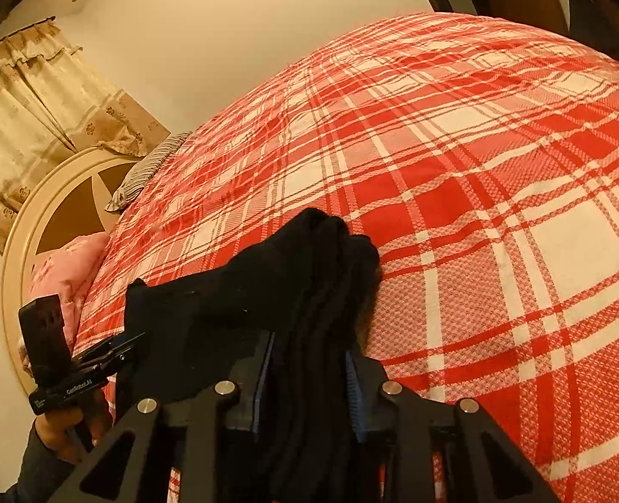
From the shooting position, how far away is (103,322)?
0.402 m

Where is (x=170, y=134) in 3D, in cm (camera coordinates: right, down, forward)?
(-108.7, -94.5, 171.0)

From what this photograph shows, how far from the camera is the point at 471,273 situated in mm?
103

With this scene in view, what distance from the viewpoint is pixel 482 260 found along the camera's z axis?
102 mm

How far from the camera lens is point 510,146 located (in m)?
0.129

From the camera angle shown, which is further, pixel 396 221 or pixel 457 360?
pixel 396 221

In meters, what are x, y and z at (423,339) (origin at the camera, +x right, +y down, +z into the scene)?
(0.050, 0.037, 0.101)

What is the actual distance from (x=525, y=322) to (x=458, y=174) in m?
0.106

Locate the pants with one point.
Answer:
(302, 308)

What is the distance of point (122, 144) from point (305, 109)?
154.7 centimetres

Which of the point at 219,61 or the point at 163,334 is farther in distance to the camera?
the point at 219,61

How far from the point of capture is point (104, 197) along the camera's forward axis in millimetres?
1132

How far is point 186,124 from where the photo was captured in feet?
6.006

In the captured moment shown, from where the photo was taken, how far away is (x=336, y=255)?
0.452 feet

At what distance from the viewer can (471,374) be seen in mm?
78

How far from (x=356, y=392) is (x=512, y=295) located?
2.93 inches

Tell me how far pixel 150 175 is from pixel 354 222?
134.2 centimetres

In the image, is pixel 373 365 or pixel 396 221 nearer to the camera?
pixel 373 365
